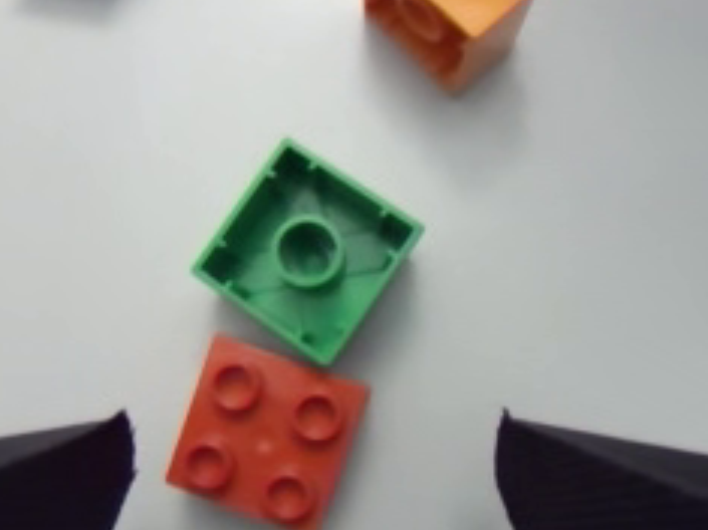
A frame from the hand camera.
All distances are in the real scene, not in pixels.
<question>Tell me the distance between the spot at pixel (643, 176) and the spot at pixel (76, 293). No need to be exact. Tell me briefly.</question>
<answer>Straight line: 13 centimeters.</answer>
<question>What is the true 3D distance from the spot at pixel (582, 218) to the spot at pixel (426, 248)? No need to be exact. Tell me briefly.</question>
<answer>Estimated: 4 centimeters.</answer>
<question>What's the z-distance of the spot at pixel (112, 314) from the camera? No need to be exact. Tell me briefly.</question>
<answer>It's 15 centimeters away.</answer>
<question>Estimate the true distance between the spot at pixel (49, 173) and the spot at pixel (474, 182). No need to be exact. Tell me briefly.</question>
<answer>Around 10 centimeters, point to point.</answer>
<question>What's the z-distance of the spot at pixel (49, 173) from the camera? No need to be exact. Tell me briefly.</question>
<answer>That's 15 centimeters.</answer>
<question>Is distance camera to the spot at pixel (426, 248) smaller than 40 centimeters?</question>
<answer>yes</answer>
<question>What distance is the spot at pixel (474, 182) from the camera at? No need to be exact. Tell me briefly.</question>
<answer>It's roughly 15 centimeters from the lens.</answer>
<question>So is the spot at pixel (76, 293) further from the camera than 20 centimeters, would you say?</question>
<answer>no</answer>
